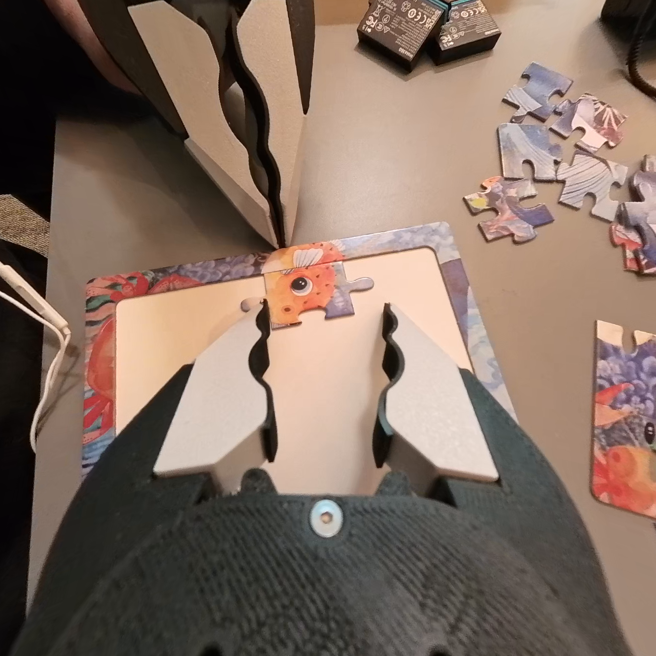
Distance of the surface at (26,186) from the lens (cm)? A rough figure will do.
The depth is 23 cm.
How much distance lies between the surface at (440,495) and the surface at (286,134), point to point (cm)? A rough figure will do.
16 cm or so.
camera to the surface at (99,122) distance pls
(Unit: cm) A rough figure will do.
19 cm.
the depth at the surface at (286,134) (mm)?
Estimated at 135 mm.
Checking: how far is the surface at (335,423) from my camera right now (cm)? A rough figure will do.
Estimated at 14 cm.
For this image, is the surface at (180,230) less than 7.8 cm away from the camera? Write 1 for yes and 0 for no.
0
